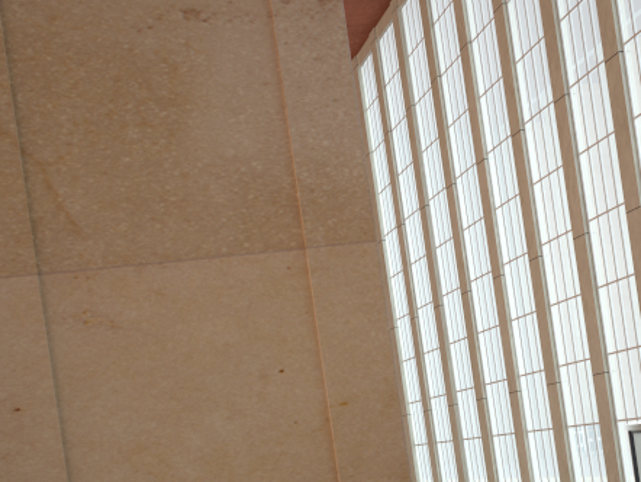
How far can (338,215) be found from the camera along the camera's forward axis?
32.2 ft

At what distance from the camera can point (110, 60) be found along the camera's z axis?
32.0ft

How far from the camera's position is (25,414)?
30.0ft

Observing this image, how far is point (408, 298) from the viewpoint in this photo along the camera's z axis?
159 feet

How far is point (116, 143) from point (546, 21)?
82.9 ft

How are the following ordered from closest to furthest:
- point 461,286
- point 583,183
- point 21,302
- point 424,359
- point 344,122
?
point 21,302 → point 344,122 → point 583,183 → point 461,286 → point 424,359

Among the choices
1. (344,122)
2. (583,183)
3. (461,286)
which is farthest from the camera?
(461,286)

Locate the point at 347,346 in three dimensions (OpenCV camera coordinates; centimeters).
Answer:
(20, 78, 965)

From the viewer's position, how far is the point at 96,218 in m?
9.51

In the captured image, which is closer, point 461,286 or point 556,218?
point 556,218

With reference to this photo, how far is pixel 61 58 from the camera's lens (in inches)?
381

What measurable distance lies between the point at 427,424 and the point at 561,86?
18562 millimetres

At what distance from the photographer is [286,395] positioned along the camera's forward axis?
952 cm

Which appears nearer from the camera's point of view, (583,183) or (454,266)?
(583,183)

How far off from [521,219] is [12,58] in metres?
28.2

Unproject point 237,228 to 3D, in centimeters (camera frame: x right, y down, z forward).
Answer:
(-61, -8, 968)

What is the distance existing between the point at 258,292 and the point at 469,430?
113 feet

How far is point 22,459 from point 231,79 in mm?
3161

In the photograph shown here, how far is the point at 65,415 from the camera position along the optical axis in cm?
921

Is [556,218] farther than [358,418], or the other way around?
[556,218]

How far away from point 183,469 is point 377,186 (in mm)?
42919

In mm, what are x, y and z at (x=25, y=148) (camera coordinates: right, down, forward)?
(-2064, -622, 9509)

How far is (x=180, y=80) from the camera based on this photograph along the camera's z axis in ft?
32.2
